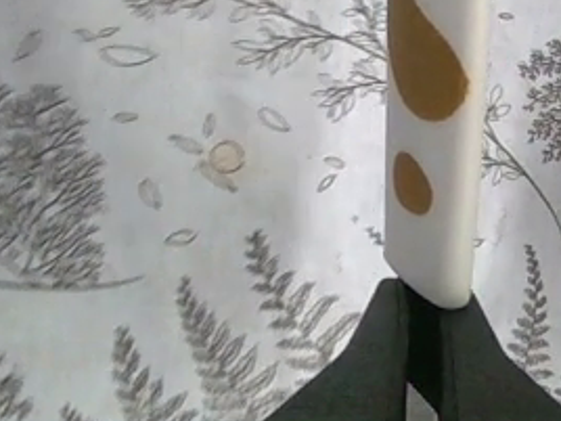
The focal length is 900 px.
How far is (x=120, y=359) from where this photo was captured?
21.8 centimetres

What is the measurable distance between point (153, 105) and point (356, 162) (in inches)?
1.96

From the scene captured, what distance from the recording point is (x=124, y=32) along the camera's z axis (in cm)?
21.3

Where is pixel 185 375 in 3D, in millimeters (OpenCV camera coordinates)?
(-21, 39, 220)

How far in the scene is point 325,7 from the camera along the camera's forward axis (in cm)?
21.9

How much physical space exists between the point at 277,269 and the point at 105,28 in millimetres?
68

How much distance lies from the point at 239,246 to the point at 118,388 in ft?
0.14

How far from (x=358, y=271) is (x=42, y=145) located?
0.08m

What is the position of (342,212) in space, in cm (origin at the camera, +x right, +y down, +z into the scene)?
(1.6, 0.0, 22.3)

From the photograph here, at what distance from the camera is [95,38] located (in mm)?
212

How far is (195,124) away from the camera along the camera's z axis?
0.22m

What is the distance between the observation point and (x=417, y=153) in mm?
119

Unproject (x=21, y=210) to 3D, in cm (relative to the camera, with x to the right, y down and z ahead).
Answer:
(-5.6, 0.0, 21.2)

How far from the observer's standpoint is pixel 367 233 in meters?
0.23

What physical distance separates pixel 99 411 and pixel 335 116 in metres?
0.09

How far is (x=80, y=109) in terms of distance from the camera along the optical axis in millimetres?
213

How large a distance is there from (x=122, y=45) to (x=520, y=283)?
0.378ft

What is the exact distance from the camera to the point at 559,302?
234mm
